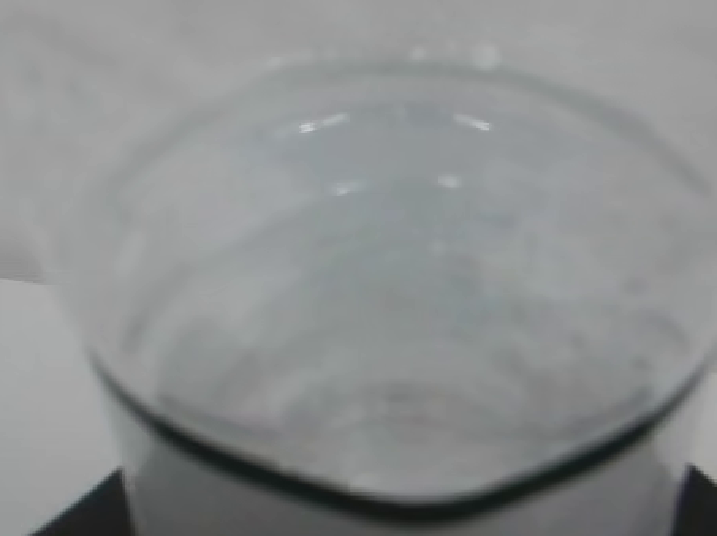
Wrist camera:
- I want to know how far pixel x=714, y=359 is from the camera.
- 10.4 inches
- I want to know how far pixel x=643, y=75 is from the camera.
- 9.0 inches
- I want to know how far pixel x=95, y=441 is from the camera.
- 8.3 inches
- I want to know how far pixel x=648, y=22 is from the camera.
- 8.6 inches
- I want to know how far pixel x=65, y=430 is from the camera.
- 8.4 inches
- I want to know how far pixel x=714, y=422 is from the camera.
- 8.9 inches
